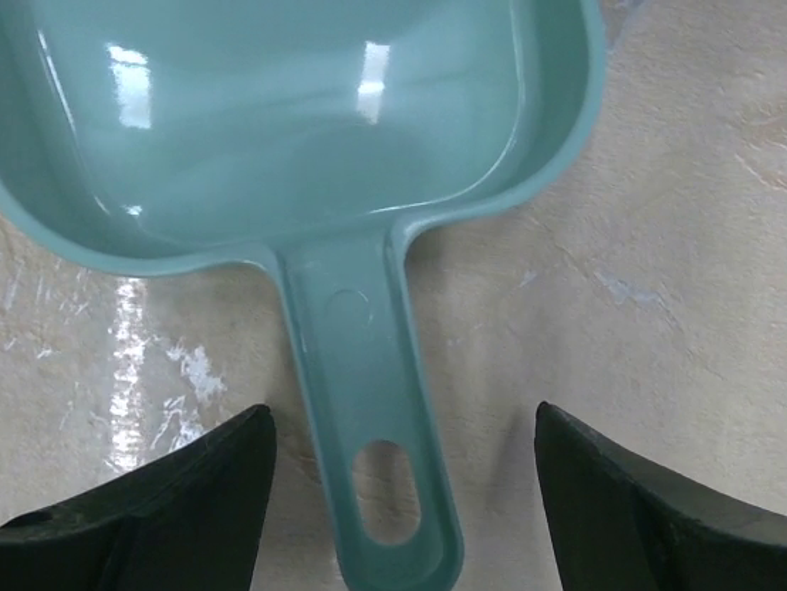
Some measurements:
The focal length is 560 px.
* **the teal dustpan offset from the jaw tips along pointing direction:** 5.3 centimeters
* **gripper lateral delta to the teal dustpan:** 3.0 centimeters left
